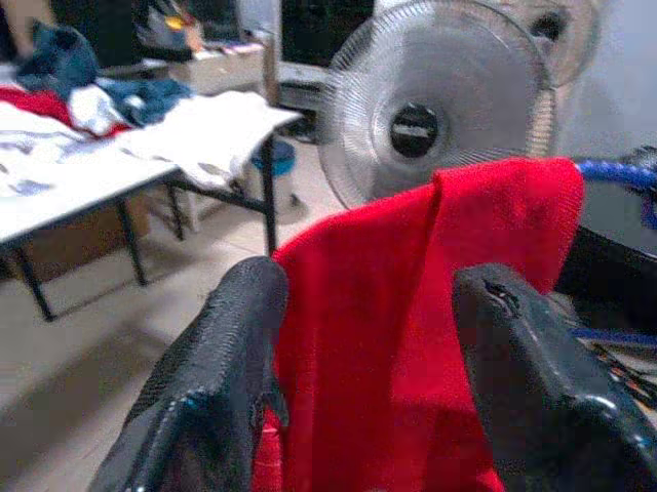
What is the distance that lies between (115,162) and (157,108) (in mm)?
167

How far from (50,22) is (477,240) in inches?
56.60

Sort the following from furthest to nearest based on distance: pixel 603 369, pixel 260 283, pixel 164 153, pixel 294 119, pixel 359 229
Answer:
1. pixel 294 119
2. pixel 164 153
3. pixel 359 229
4. pixel 260 283
5. pixel 603 369

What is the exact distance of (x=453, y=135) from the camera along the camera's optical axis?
31.84 inches

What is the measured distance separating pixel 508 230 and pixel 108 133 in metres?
0.790

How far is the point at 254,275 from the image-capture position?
0.088 meters

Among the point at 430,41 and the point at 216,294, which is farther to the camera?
the point at 430,41

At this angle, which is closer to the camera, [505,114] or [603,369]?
[603,369]

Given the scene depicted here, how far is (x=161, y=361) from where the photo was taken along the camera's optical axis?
6.6cm

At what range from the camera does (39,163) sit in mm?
606

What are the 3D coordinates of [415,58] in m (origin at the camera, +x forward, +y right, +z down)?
(0.792, 0.163, -0.361)

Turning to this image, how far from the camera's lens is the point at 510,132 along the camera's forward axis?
772 mm

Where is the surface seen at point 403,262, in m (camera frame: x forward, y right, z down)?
(0.155, 0.028, 0.006)

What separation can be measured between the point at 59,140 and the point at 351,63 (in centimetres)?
54.8

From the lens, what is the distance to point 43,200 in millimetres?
551

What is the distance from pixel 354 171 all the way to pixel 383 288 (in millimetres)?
748

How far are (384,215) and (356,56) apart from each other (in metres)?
0.772

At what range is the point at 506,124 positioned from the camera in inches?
30.27

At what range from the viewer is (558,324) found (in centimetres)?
6.9

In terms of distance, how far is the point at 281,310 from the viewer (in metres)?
0.095

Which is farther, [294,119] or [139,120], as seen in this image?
[294,119]

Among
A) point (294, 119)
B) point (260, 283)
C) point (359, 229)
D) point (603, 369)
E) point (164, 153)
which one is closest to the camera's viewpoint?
point (603, 369)

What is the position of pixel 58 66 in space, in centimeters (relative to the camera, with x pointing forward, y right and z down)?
(71.6, -47.3, -31.4)
